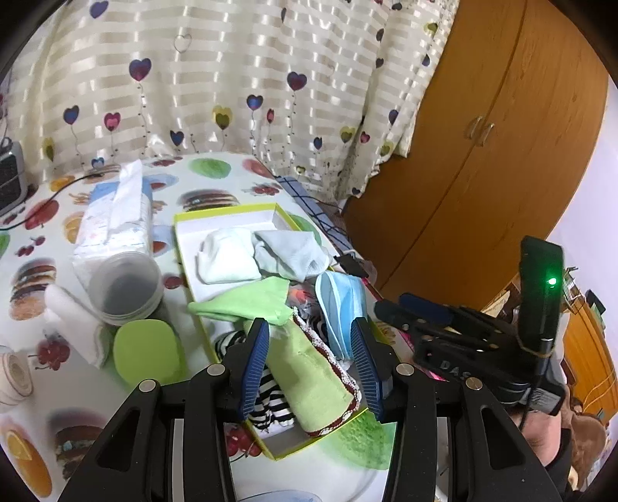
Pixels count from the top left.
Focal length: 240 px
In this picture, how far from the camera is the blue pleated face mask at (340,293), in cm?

I'd say 21.4cm.

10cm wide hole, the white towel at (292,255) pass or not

yes

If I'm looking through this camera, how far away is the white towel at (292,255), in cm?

Depth: 23.0cm.

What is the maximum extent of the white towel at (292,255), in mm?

77mm.

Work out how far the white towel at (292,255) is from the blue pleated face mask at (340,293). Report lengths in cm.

They're about 5.8cm apart.

